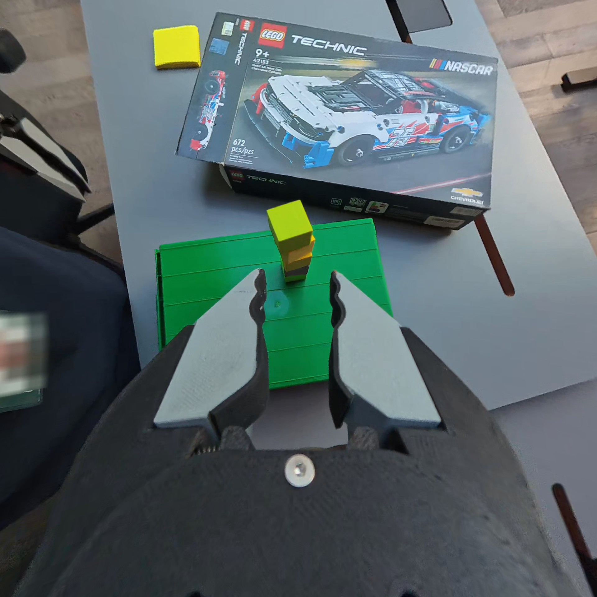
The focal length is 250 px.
Tell me the distance from the viewpoint to pixel (443, 94). Answer: 38.4cm.
How much farther from the camera is pixel (53, 130) than pixel (392, 171)? Answer: 92.6cm.
Let me know the depth of pixel (119, 383). Answer: 33.7cm.
